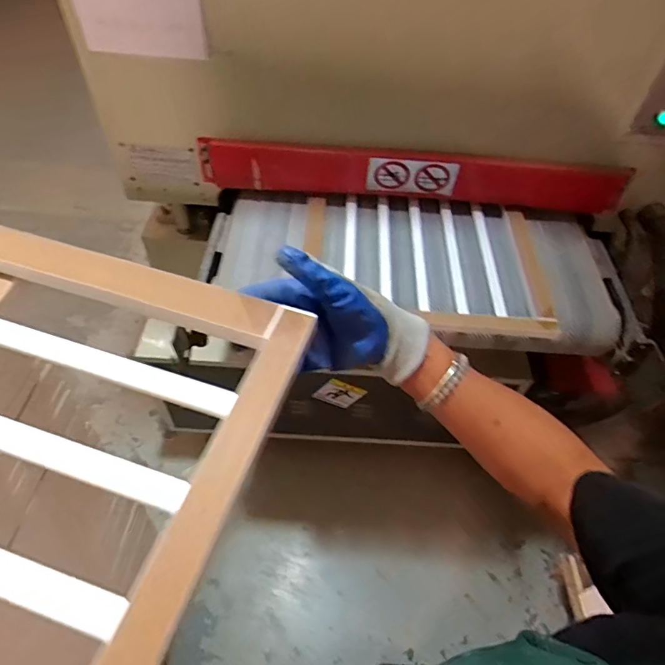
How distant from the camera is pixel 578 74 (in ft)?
3.306

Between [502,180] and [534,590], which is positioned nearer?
[502,180]

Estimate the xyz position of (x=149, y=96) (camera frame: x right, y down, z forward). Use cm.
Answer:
(-36.8, -47.4, 95.7)

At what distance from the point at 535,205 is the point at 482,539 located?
1052 mm

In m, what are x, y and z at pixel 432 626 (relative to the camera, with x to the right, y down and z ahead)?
(0.291, 0.852, 1.379)

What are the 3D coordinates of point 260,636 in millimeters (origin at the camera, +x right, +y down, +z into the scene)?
(-206, 870, 1362)

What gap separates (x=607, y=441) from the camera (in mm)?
1789

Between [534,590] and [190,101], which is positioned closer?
[190,101]

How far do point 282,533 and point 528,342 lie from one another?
1004 mm

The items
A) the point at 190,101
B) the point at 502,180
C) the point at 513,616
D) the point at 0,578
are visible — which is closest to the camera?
the point at 0,578

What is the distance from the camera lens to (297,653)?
1.336 metres

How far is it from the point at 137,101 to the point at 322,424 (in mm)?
1062

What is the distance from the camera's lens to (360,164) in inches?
40.25

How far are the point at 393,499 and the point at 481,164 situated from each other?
111.9cm

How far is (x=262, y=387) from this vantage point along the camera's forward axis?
13.22 inches

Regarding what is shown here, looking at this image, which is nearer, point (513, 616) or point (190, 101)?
point (190, 101)

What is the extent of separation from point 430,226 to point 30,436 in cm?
90.3

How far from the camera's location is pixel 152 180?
1.102 m

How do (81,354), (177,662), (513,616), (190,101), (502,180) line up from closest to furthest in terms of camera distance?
(81,354) → (190,101) → (502,180) → (177,662) → (513,616)

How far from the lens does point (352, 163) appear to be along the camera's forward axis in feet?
3.368

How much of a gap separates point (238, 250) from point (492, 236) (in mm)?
550

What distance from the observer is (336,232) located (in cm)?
101.5

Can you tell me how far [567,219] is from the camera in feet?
3.321
